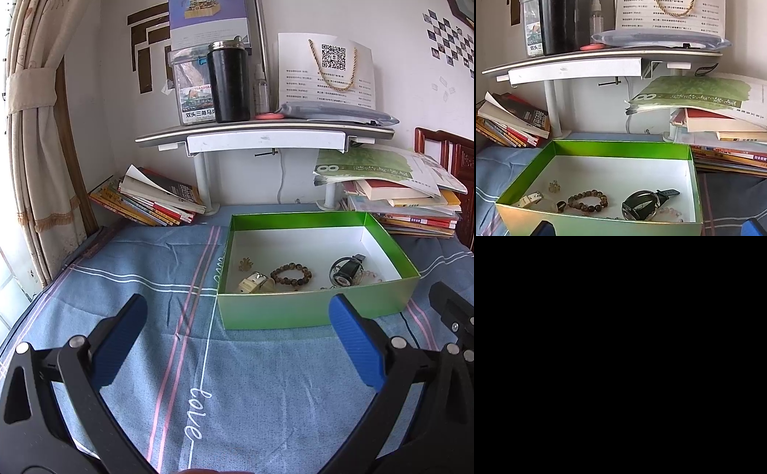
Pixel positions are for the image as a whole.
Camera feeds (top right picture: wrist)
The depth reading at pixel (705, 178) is 0.391m.
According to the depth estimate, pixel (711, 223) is 0.288m from the camera.
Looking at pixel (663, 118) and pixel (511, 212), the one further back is pixel (663, 118).
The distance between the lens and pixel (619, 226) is 0.225m.
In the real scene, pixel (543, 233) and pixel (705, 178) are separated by 0.370m, point to point.
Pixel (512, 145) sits 0.594m from the camera.
